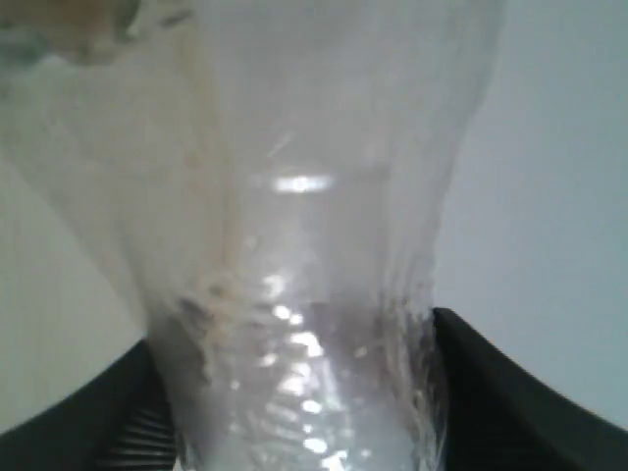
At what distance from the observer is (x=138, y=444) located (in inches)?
3.32

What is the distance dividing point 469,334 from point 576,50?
307 mm

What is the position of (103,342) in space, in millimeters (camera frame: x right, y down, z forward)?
(-186, 113, 433)

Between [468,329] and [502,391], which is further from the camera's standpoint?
[468,329]

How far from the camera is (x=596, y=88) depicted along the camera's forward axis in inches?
13.21

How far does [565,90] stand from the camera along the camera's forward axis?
1.125 ft

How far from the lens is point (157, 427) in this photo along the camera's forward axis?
0.093m

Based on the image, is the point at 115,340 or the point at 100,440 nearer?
the point at 100,440

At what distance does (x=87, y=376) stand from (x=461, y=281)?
0.327m

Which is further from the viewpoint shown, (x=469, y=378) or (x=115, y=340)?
(x=115, y=340)

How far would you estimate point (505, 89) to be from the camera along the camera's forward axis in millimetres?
354

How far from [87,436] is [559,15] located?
14.59 inches

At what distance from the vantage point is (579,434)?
0.068 metres

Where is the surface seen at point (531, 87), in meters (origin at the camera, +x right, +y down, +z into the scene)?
(0.157, -0.092, 0.350)

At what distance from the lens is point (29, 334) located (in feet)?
1.187

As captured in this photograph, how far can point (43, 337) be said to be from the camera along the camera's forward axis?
0.373 metres
